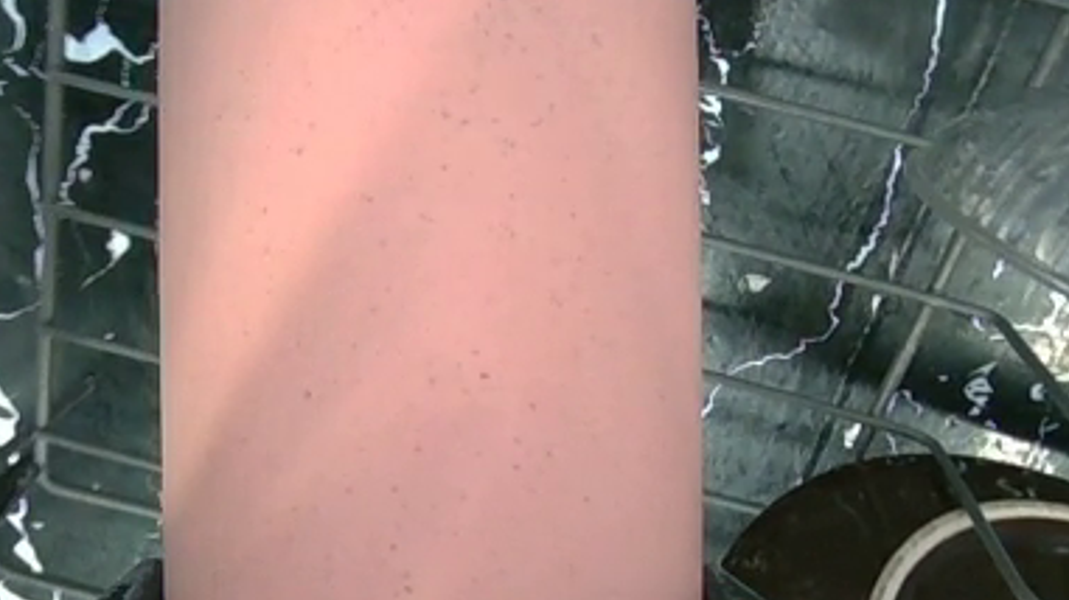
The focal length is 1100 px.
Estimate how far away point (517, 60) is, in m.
0.118
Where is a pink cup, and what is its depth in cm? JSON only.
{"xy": [430, 245], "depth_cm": 11.3}
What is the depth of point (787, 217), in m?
0.248
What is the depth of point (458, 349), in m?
0.111
